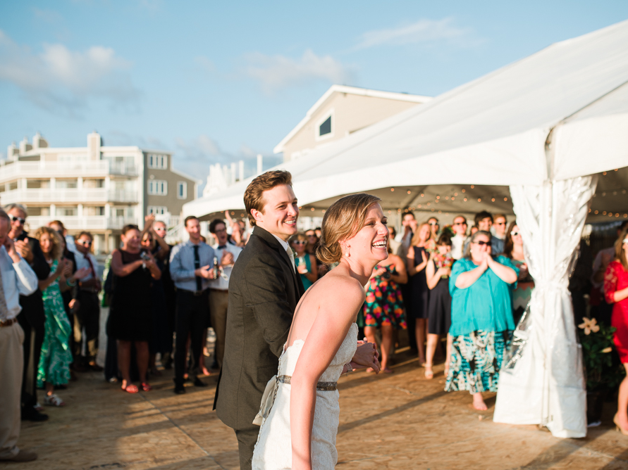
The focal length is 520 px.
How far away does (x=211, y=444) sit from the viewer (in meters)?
4.35

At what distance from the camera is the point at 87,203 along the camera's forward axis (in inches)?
2211

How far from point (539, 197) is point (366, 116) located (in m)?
21.0

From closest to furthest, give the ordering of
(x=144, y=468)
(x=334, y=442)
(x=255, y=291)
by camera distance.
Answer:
(x=334, y=442)
(x=255, y=291)
(x=144, y=468)

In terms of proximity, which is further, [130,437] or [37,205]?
[37,205]

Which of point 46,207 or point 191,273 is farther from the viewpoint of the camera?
point 46,207

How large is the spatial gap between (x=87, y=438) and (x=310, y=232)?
442 centimetres

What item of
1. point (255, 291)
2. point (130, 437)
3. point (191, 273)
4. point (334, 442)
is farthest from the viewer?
point (191, 273)

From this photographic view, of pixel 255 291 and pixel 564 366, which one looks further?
pixel 564 366

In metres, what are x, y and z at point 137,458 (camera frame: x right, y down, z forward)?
(-1.38, 1.75, 4.08)

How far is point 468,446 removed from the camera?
4.12m

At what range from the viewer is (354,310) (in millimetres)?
1553

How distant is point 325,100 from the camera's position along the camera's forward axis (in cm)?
2579

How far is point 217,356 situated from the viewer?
261 inches

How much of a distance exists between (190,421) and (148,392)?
1387 millimetres

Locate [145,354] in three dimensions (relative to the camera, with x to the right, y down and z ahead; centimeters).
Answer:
(-201, 144, 621)

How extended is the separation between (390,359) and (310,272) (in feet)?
5.53

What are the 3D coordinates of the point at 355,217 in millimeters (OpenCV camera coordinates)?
(142, -59, 1747)

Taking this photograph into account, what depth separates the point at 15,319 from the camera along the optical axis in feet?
13.7

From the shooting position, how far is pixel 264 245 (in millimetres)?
2259

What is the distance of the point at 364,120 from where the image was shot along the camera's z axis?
24583 mm

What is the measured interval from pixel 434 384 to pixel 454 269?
1545 mm

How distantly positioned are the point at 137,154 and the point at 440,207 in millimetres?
52777
